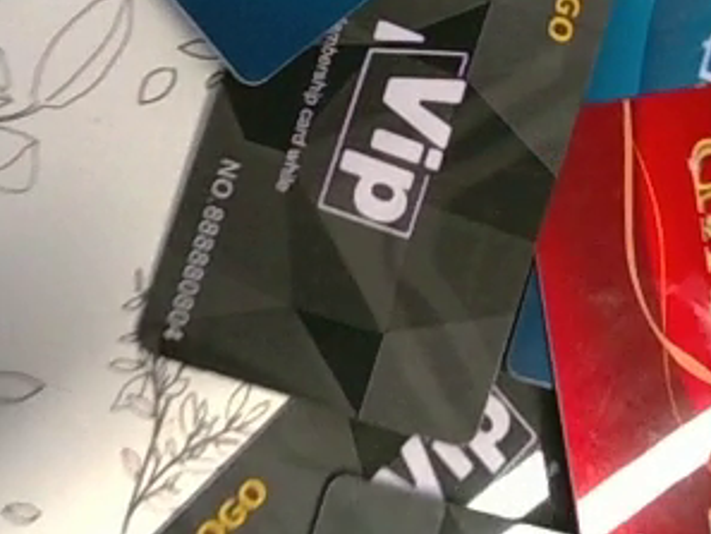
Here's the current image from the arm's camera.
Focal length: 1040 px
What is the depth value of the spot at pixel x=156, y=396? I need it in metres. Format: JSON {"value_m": 0.15}
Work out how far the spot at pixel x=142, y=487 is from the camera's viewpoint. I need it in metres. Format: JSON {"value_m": 0.15}
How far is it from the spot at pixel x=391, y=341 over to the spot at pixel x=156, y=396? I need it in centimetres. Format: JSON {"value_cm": 4}
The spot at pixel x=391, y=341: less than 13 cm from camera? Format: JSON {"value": false}
